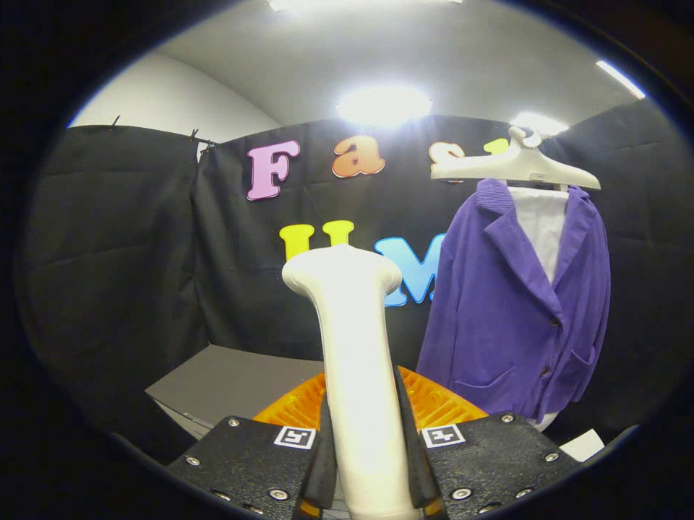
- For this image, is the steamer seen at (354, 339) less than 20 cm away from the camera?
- Yes.
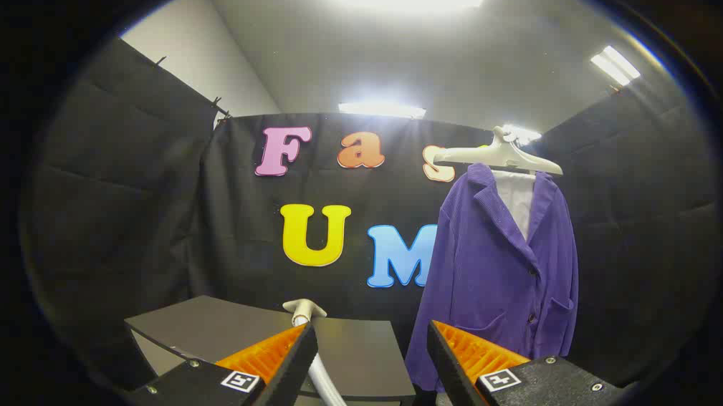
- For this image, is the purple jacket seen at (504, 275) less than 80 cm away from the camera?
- Yes.
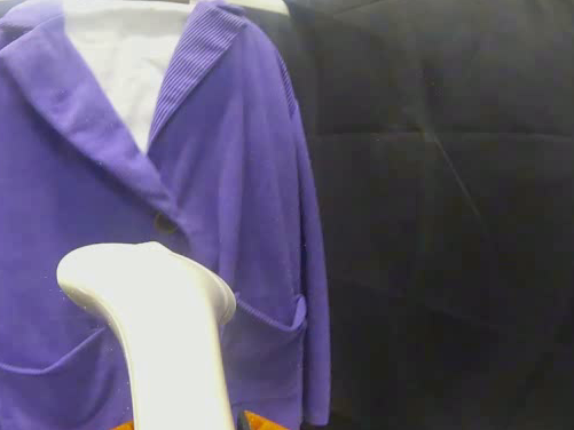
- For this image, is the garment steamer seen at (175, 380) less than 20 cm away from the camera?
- Yes.
